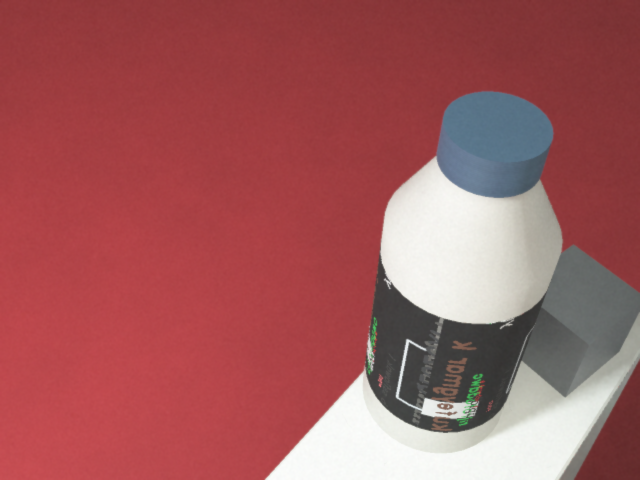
Of the two, the spot at x=511, y=436 and the bottle at x=462, y=276, which is closest to the camera?
Answer: The bottle at x=462, y=276, it seems.
Compared with the spot at x=479, y=332, is the spot at x=603, y=342 closer to the camera?
Answer: no
Next: the spot at x=609, y=253 or the spot at x=468, y=467, which is closer to the camera?
Answer: The closer one is the spot at x=468, y=467.
Find the distance between the cube at x=580, y=321 and the camera. A rough figure will do.
Answer: Its depth is about 310 millimetres.
The cube at x=580, y=321 and the bottle at x=462, y=276: distance? A rough figure will do.
Answer: Close to 89 millimetres.
Is the camera more than 560 millimetres away from the spot at x=315, y=479?
Answer: no
What is the depth value of the spot at x=451, y=408? A rough figure will do.
Answer: 287 millimetres from the camera.
